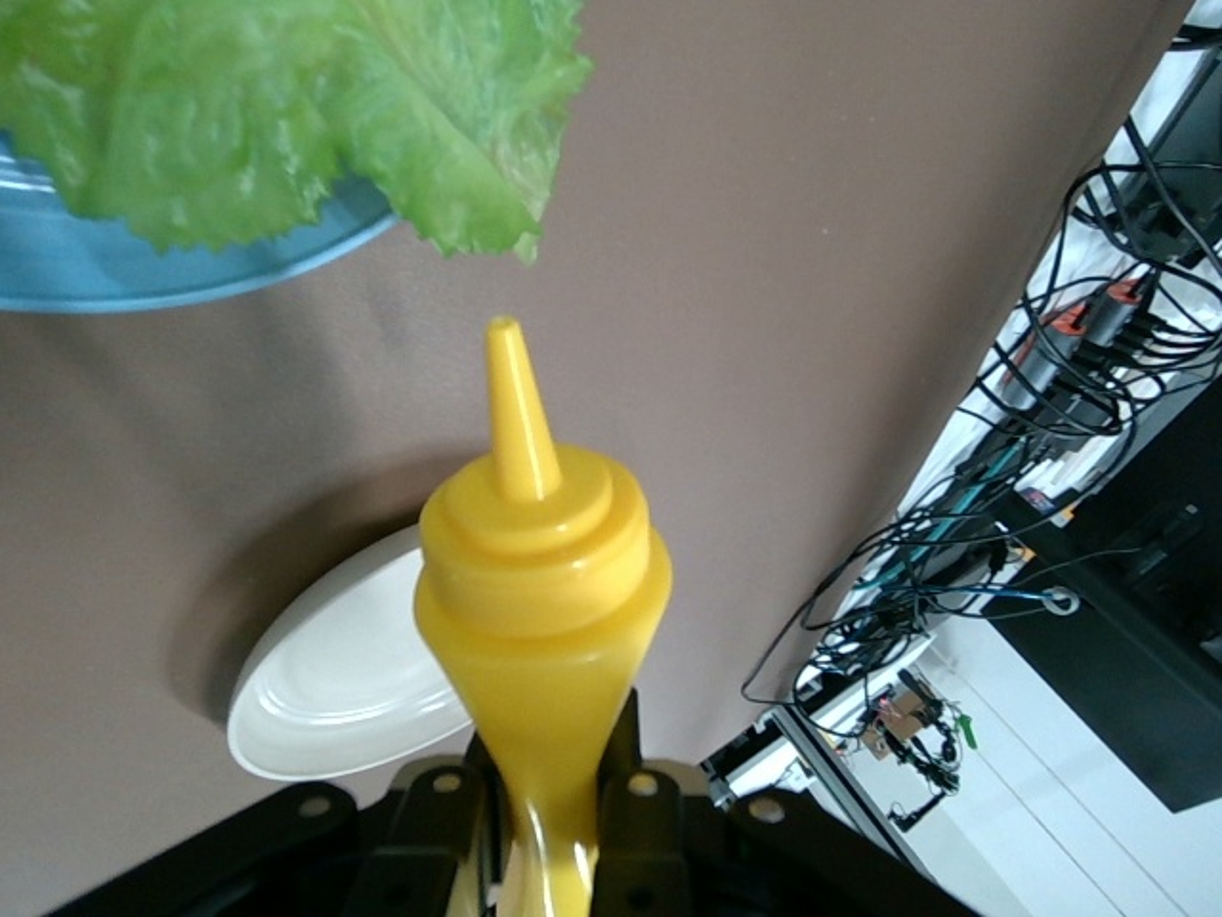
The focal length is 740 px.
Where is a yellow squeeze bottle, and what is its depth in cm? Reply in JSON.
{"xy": [545, 581], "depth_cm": 11.0}
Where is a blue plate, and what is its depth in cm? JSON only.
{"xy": [65, 262], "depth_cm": 16.1}
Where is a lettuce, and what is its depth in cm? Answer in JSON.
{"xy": [205, 123], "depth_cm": 13.0}
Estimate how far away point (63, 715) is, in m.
0.285
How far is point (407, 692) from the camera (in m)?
0.418
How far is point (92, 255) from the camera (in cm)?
16.4
